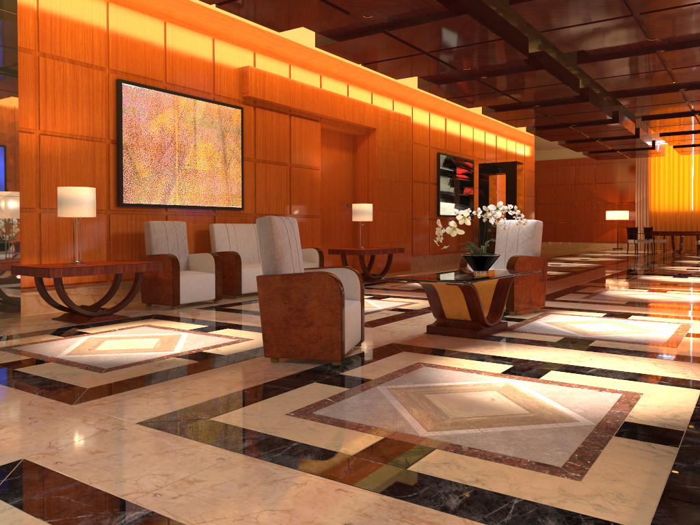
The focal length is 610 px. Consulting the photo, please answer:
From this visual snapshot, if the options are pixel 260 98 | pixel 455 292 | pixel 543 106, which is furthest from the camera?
pixel 543 106

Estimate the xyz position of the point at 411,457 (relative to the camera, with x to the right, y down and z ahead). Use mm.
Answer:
(238, 843, 2327)

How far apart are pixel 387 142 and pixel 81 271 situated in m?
7.25

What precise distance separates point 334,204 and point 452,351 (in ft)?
23.0

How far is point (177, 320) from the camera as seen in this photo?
5796 millimetres

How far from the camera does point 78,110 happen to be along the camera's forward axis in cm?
656

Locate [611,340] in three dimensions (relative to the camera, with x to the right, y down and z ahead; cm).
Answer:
(205, 80, 474)

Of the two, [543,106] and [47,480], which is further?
[543,106]

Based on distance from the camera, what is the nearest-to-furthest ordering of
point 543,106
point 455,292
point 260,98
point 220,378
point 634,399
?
point 634,399 → point 220,378 → point 455,292 → point 260,98 → point 543,106

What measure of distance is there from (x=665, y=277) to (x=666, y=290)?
247 centimetres

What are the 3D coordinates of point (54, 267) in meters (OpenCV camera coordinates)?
(-2.61, 0.26, 5.36)

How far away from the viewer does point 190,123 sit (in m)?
7.76

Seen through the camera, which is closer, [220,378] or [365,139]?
[220,378]

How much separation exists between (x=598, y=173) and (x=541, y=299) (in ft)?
66.7

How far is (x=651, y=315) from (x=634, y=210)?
19.8 m

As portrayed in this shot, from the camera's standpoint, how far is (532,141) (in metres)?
19.5

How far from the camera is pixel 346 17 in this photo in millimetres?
7185

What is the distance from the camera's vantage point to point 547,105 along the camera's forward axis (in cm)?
1204

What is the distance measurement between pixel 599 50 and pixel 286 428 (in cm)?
781

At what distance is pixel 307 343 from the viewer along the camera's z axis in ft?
12.6

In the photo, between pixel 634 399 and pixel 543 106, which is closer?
pixel 634 399

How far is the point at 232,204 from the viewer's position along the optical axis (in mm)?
8394

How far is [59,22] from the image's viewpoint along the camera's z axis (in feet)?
20.9
